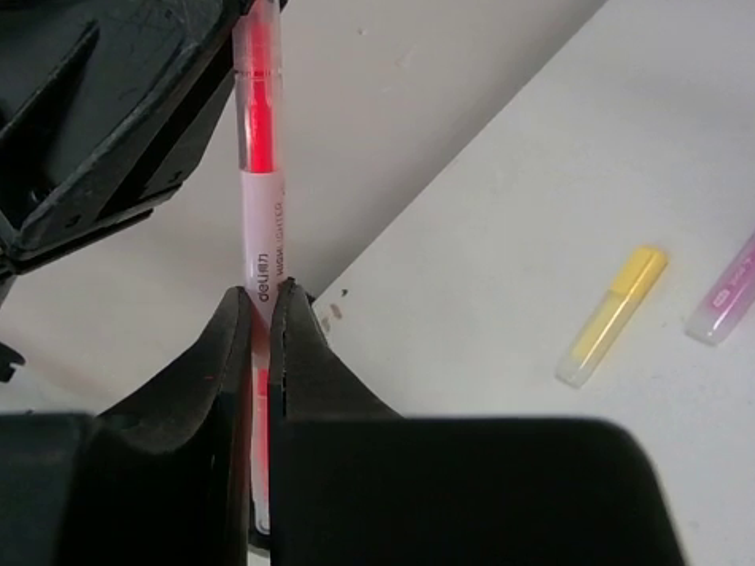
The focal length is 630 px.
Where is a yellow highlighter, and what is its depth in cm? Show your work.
Location: (647, 261)
Edges: (564, 382), (655, 250)
Apparent size = √((655 - 564)² + (382 - 250)²) = 160 px
True size ≈ 11.7 cm
Distance from the camera = focal length × true size / apparent size = 630 × 11.7 / 160 = 46.1 cm
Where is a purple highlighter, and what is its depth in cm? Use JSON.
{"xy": [754, 267], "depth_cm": 39.8}
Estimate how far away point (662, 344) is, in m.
0.427
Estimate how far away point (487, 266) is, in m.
0.587
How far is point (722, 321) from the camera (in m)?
0.397
